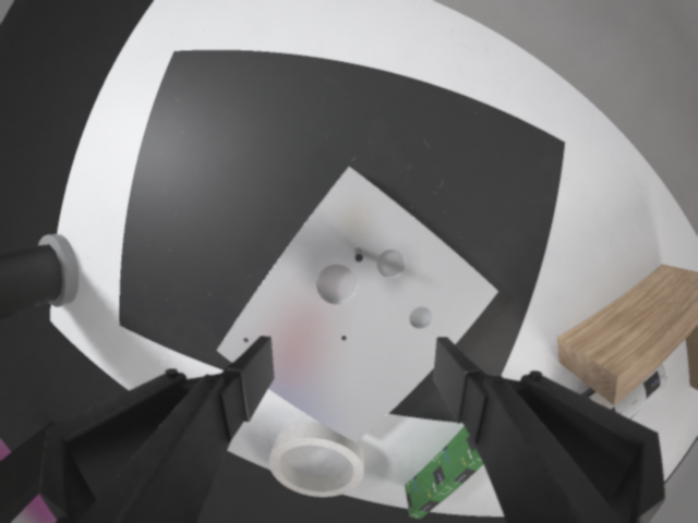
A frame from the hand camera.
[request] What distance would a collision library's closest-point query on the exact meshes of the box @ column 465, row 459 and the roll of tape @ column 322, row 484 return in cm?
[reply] 6
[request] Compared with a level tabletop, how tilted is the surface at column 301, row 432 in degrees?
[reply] 90
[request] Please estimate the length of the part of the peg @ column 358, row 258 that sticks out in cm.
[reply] 4
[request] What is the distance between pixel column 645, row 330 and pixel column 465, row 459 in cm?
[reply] 21
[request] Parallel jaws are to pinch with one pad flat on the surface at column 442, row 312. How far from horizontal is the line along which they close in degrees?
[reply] 90
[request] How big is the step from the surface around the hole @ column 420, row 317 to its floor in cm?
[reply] 1
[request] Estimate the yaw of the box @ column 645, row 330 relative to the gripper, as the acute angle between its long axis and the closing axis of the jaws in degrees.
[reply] 21
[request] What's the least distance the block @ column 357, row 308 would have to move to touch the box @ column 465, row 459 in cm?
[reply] 9
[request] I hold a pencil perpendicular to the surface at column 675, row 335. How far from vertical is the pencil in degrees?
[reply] 1
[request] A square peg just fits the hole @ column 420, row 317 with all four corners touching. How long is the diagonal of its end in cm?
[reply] 2
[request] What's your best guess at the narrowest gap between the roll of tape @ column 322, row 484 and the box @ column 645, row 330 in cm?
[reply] 23
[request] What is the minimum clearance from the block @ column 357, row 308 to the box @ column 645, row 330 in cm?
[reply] 11
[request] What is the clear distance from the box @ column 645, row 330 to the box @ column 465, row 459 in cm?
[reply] 12
